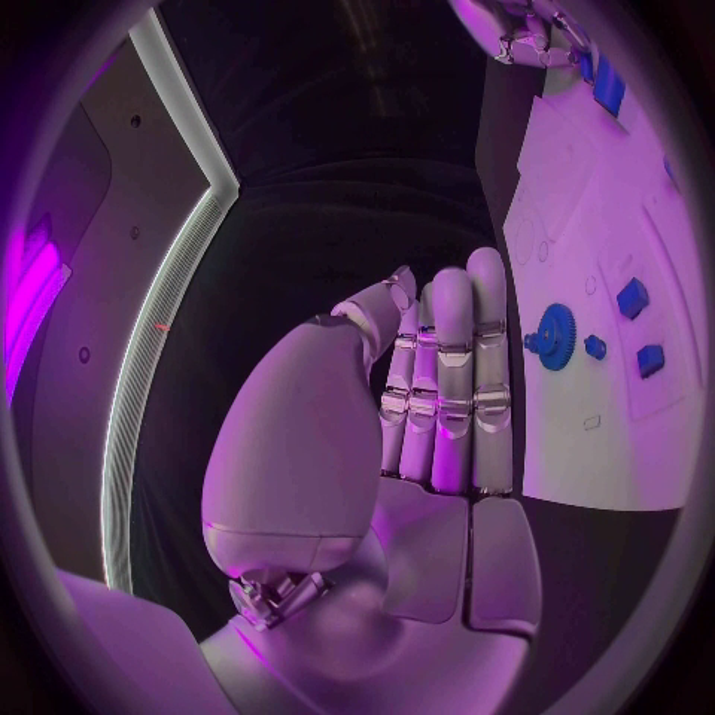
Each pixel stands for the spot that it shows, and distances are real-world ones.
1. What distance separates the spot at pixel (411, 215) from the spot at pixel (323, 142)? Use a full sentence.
Between the spot at pixel (411, 215) and the spot at pixel (323, 142), the distance is 29 inches.
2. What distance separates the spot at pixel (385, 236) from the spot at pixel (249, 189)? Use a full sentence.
Between the spot at pixel (385, 236) and the spot at pixel (249, 189), the distance is 51 inches.
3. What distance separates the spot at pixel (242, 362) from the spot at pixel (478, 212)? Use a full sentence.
Between the spot at pixel (242, 362) and the spot at pixel (478, 212), the distance is 40 inches.
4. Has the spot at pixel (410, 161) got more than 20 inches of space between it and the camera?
Yes.
